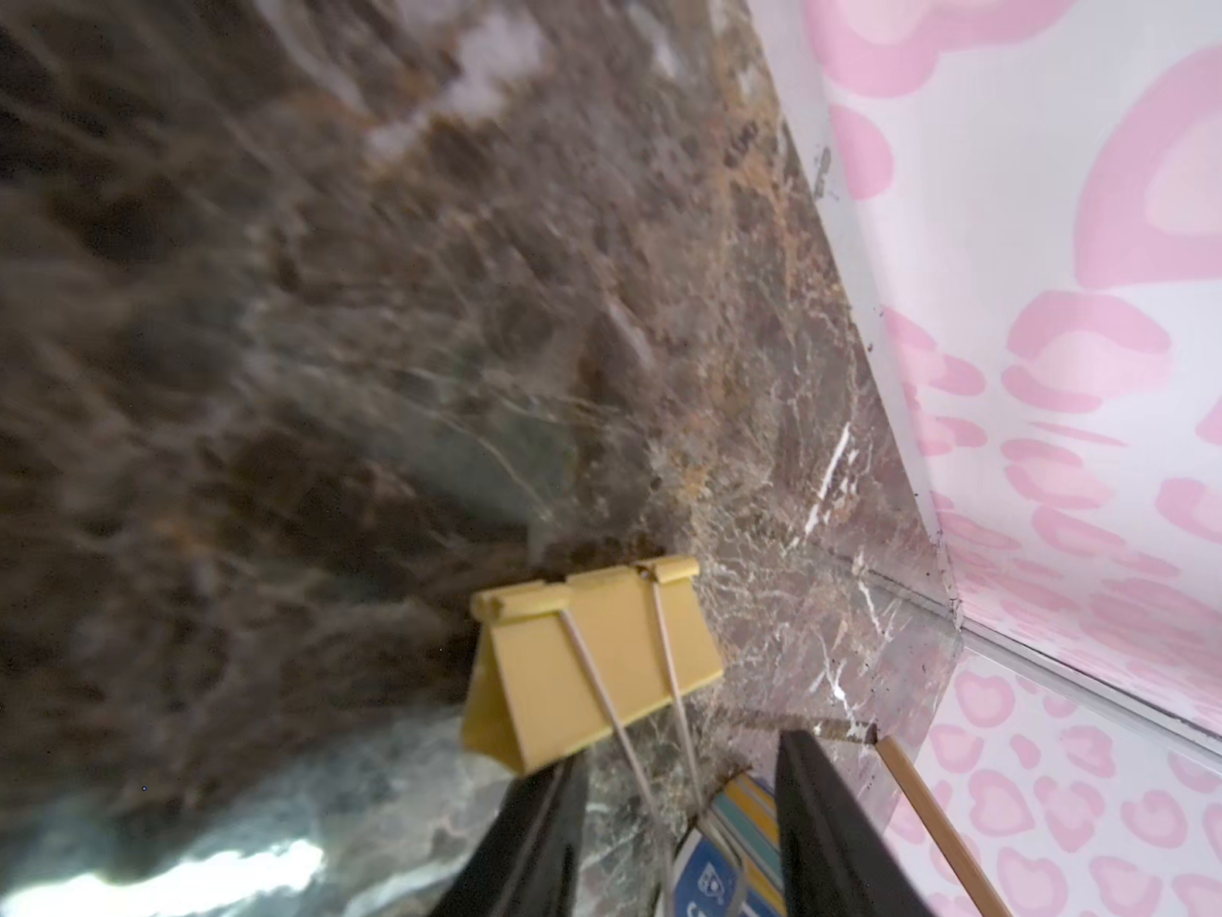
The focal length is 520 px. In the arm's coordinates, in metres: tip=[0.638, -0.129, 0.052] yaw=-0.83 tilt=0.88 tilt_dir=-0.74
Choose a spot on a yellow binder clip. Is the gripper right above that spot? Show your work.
Yellow binder clip: at (592, 667)
Going straight down, the gripper lands at: (578, 674)
Error right in the image ≈ -0.009 m (as if seen from straight overhead; perspective puts the point's pixel right of the landing spot)
Error up in the image ≈ 0.017 m
Image right, in the arm's axes = (cos(yaw), sin(yaw)) = (cos(-0.83), sin(-0.83)) = (0.675, -0.738)
Image up, in the arm's axes = (-sin(yaw), cos(yaw)) = (0.738, 0.675)
Move = error right * image right + error up * image up = -0.009 * (0.675, -0.738) + 0.017 * (0.738, 0.675) = (0.006, 0.018) m
Target = tip + move = (0.638, -0.129) + (0.006, 0.018) = (0.644, -0.111) m
Distance to move = sqrt(0.006^2 + 0.018^2) = 0.019 m
Lined up (within 0.02 m)? 0.019 < 0.02, so yes
